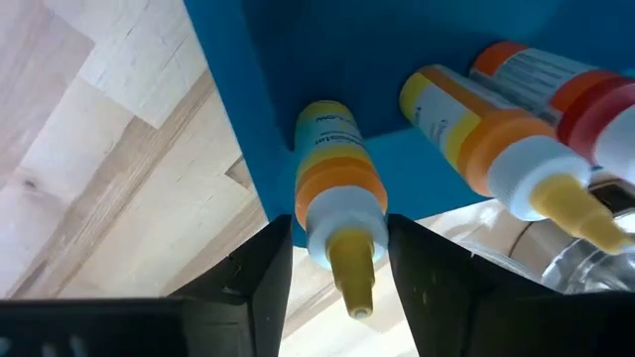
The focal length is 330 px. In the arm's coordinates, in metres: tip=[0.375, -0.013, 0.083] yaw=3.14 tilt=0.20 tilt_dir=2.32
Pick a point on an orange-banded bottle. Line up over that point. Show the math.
Orange-banded bottle: pixel (340, 192)
Where the gripper would land: (347, 231)
Gap right in the picture ≈ -0.003 m
Gap up in the picture ≈ 0.016 m
Picture right, in the arm's axes = (cos(yaw), sin(yaw)) = (cos(3.14), sin(3.14)) = (-1.000, 0.002)
Picture up, in the arm's axes = (-sin(yaw), cos(yaw)) = (-0.002, -1.000)
Move = gap right × picture right + gap up × picture up = -0.003 × (-1.000, 0.002) + 0.016 × (-0.002, -1.000) = (0.003, -0.016) m
Target = tip + move = (0.375, -0.013) + (0.003, -0.016) = (0.378, -0.029) m
Length of the move = √(0.003² + (-0.016)²) = 0.016 m
Already lined up (within 0.02 m)? 0.016 < 0.02, so yes
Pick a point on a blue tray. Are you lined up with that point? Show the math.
Blue tray: pixel (299, 51)
Where the gripper would land: (347, 231)
Gap right in the picture ≈ -0.007 m
Gap up in the picture ≈ 0.045 m
Picture right, in the arm's axes = (cos(yaw), sin(yaw)) = (cos(3.14), sin(3.14)) = (-1.000, 0.002)
Picture up, in the arm's axes = (-sin(yaw), cos(yaw)) = (-0.002, -1.000)
Move = gap right × picture right + gap up × picture up = -0.007 × (-1.000, 0.002) + 0.045 × (-0.002, -1.000) = (0.007, -0.045) m
Target = tip + move = (0.375, -0.013) + (0.007, -0.045) = (0.382, -0.058) m
Length of the move = √(0.007² + (-0.045)²) = 0.046 m
Lined up (within 0.02 m)? 0.046 ≥ 0.02, so no
